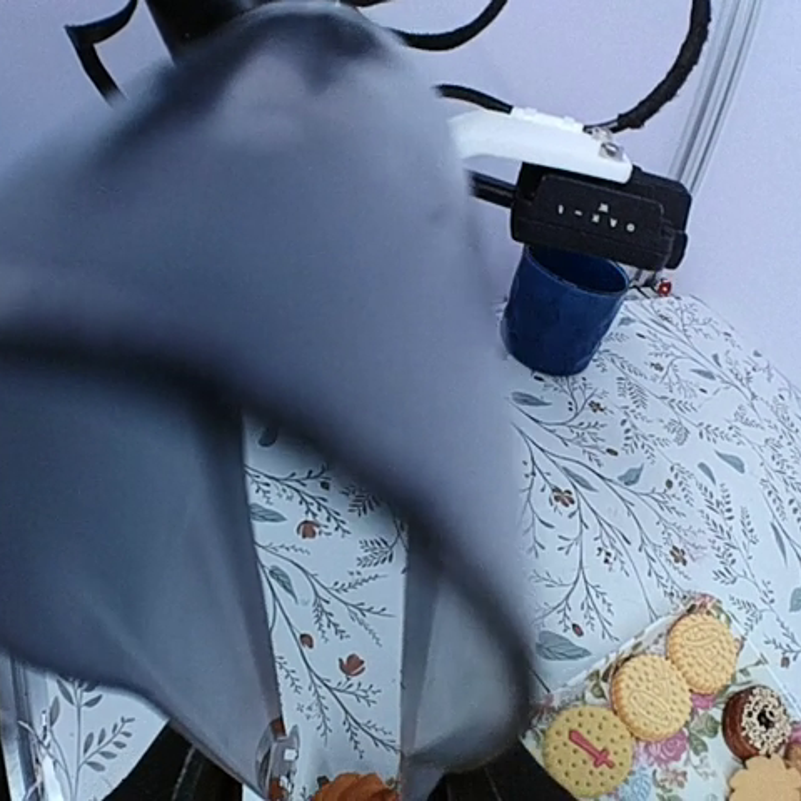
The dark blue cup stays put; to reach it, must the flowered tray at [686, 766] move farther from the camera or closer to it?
farther
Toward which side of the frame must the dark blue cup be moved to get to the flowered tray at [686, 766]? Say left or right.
right
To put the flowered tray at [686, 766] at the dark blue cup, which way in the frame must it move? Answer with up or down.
up
